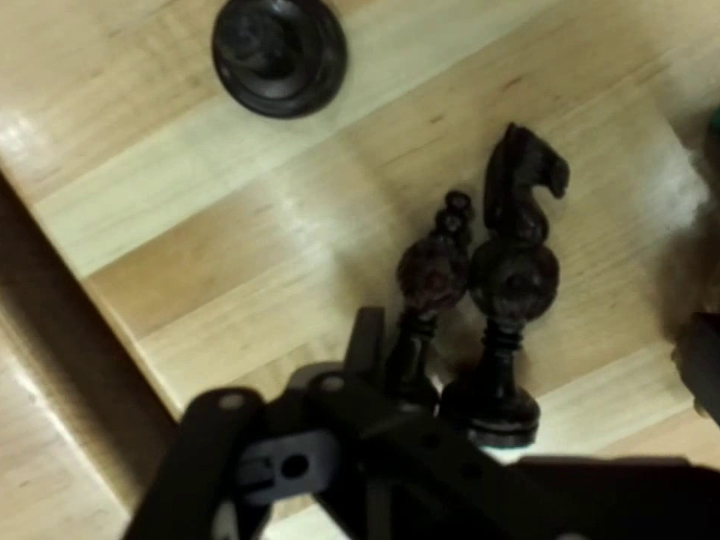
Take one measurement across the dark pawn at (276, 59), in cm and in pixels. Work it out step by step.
Physical size ≈ 3.6 cm
Opposite edges: (213, 59), (347, 59)
Apparent size = 347 - 213 = 134 px
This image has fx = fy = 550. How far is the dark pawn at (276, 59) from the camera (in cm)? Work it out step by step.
Distance = focal length * physical size / apparent size = 550 * 3.6 / 134 = 14.8 cm
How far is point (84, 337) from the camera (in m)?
0.200
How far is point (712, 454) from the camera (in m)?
0.187
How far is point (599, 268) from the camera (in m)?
0.173
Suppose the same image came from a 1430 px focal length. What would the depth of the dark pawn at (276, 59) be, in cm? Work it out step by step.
Distance = focal length * physical size / apparent size = 1430 * 3.6 / 134 = 38.4 cm
